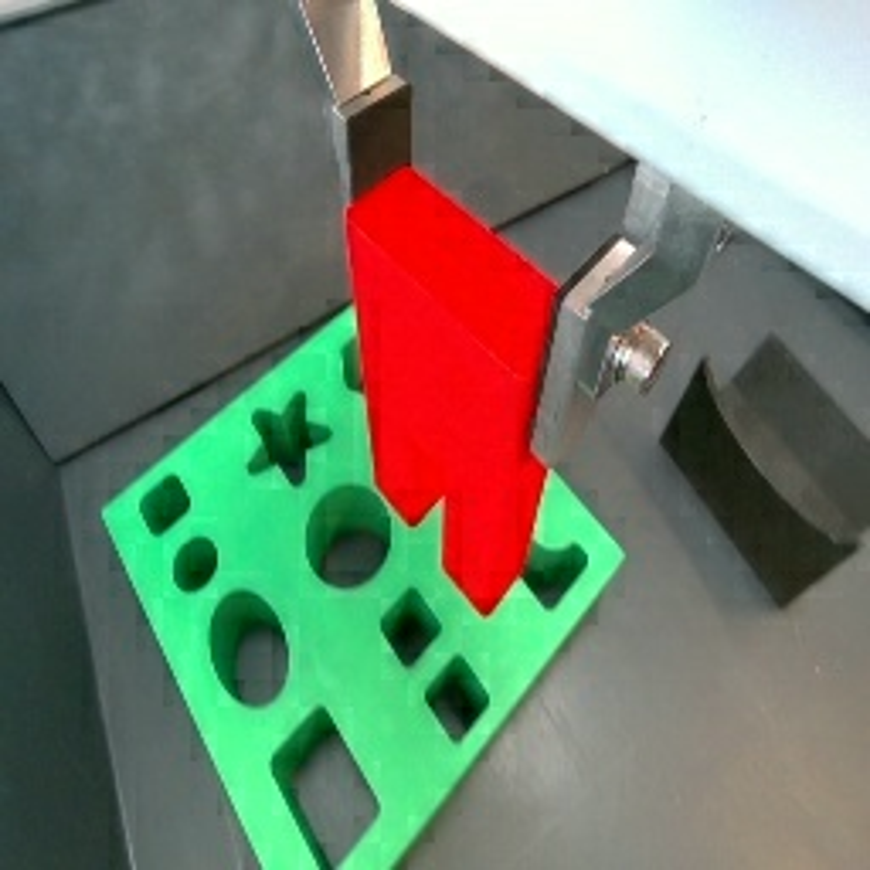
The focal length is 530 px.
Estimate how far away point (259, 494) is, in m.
0.334
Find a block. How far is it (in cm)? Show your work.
Position in the image: (246, 528)
Endpoints: (158, 466), (492, 739)
Apparent size = sqrt((492 - 158)**2 + (739 - 466)**2) = 431 px
Real size ~ 24.0 cm
Depth = focal length * real size / apparent size = 530 * 24.0 / 431 = 29.5 cm
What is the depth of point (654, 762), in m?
0.318
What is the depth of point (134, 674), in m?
0.337
